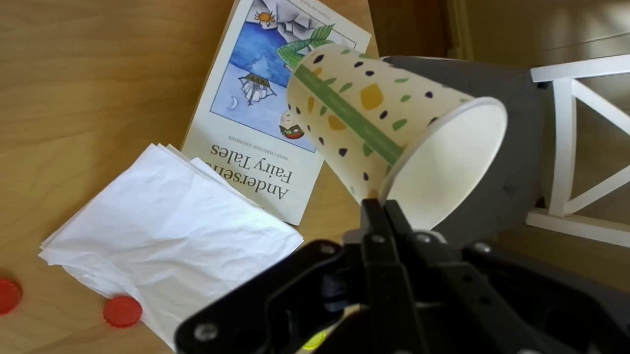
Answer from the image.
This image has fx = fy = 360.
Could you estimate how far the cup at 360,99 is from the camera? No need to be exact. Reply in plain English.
It's roughly 18 cm from the lens.
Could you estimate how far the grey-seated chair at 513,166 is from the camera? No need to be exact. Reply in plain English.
It's roughly 81 cm from the lens.
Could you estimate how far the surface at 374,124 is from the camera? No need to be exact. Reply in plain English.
It's roughly 17 cm from the lens.
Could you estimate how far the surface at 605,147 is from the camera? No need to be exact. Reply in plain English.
It's roughly 76 cm from the lens.
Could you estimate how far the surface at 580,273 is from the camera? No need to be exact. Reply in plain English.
It's roughly 81 cm from the lens.
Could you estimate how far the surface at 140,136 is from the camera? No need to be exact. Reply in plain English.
It's roughly 31 cm from the lens.
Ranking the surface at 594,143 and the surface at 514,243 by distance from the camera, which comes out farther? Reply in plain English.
I think the surface at 514,243.
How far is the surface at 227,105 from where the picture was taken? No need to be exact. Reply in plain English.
Estimated at 31 cm.
